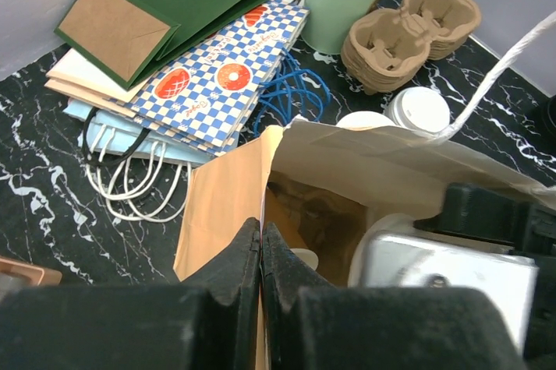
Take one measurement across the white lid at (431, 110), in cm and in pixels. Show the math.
Actual size ≈ 7.8 cm
Opposite edges: (400, 103), (450, 115)
Size in pixels = sqrt((450 - 400)^2 + (115 - 103)^2) = 51 px
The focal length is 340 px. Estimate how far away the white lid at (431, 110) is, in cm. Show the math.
Distance from the camera = focal length * actual size / size in pixels = 340 * 7.8 / 51 = 52.0 cm
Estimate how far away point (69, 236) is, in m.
0.43
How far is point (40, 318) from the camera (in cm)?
3.2
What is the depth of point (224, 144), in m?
0.41
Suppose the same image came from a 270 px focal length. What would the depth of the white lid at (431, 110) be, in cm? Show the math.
Distance from the camera = focal length * actual size / size in pixels = 270 * 7.8 / 51 = 41.3 cm
